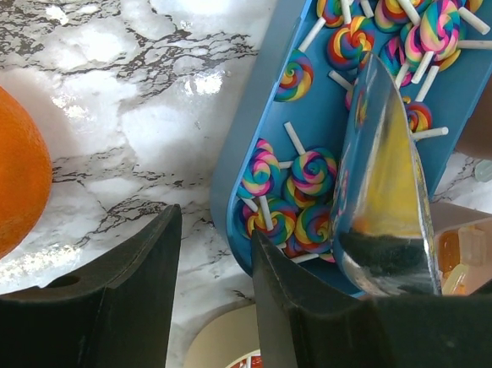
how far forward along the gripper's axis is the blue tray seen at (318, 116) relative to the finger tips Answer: around 0.065 m
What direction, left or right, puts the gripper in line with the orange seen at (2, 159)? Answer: left
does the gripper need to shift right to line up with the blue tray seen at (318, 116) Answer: yes
